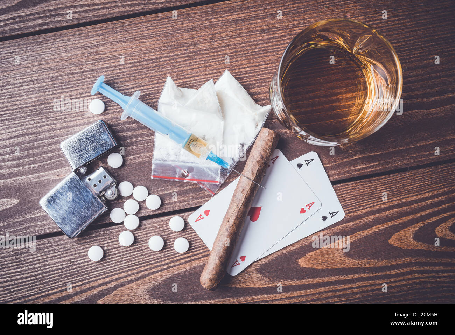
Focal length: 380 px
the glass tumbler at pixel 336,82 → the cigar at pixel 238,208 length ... 12cm
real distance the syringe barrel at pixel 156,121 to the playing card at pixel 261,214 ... 11cm
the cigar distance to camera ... 28cm
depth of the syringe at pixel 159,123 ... 29cm
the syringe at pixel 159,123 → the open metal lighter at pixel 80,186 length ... 8cm
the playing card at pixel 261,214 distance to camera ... 30cm
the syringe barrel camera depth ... 29cm
